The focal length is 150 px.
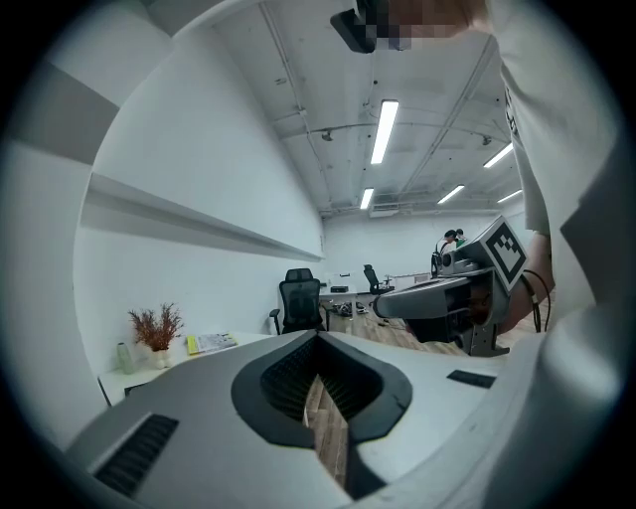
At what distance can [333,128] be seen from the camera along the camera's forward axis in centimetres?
170.4

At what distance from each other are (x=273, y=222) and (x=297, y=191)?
1361 millimetres

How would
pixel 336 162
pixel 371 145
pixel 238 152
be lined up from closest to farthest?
pixel 238 152 < pixel 371 145 < pixel 336 162

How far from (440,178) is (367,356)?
554.1 cm

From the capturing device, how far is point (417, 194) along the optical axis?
4.481m

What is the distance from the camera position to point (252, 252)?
1.397 m

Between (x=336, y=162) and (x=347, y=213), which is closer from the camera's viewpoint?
(x=336, y=162)

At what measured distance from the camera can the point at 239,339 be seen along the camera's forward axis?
731 mm

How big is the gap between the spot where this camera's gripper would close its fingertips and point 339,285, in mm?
2296

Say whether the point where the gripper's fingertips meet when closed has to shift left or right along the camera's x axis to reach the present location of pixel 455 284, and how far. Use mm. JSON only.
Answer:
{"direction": "right", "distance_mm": 129}

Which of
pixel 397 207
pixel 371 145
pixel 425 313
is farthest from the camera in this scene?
pixel 397 207

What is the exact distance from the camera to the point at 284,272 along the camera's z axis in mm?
2143

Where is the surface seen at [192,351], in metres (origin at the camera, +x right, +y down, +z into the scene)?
(-0.594, 0.462, 0.515)

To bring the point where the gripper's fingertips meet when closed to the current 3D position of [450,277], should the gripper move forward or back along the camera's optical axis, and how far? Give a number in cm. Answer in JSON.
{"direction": "forward", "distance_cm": 4.4}

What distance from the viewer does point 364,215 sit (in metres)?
5.311

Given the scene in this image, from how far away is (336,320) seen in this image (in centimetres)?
289.5

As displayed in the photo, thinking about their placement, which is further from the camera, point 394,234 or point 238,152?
point 394,234

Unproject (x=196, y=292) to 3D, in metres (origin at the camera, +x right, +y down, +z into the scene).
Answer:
(-0.717, 0.228, 0.736)

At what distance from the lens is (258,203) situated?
4.197ft

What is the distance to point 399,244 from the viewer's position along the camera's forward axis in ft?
16.178

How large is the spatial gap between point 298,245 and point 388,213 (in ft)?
13.325

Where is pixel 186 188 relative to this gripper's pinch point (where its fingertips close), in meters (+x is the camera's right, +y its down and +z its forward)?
(-0.645, -0.376, 0.448)

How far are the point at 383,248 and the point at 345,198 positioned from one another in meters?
2.141

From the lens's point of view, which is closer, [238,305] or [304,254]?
[238,305]

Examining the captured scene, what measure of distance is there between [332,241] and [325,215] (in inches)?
38.83

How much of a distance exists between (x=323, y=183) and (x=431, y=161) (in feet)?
9.260

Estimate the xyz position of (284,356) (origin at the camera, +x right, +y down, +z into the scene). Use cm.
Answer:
(-1.7, 5.2, 6.7)
